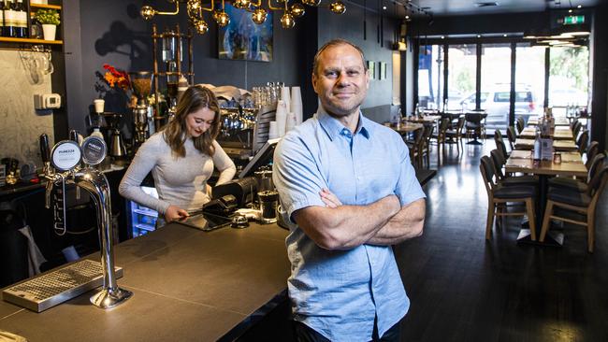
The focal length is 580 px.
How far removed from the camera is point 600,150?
1352cm

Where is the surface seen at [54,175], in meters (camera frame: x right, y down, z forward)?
(-0.78, 0.01, 1.81)

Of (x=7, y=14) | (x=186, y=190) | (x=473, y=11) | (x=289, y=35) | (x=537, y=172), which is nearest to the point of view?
(x=186, y=190)

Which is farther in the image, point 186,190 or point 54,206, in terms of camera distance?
point 186,190

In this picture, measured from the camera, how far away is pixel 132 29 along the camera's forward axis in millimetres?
6391

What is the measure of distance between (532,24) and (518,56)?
1844mm

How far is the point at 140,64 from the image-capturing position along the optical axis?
655 centimetres

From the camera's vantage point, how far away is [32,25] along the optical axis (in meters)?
5.13

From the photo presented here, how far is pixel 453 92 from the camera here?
702 inches

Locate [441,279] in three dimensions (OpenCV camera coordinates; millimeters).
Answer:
(1198, 946, 5047)

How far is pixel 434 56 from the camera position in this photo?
58.4 ft

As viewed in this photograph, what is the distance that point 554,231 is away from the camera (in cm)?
653

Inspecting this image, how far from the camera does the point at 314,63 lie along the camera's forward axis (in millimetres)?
1971

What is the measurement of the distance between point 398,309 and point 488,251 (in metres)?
4.22

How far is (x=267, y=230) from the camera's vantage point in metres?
2.86

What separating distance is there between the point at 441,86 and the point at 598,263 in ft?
42.5

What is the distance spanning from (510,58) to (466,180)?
834cm

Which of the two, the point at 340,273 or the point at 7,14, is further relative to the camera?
the point at 7,14

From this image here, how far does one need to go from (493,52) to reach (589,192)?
12267 millimetres

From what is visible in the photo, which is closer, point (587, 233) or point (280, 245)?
point (280, 245)

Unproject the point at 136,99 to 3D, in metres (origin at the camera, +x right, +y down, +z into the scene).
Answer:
(-1.69, -0.72, 5.84)

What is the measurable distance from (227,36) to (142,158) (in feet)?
17.3

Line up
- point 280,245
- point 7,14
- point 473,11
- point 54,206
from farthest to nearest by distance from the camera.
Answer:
point 473,11 > point 7,14 > point 280,245 > point 54,206
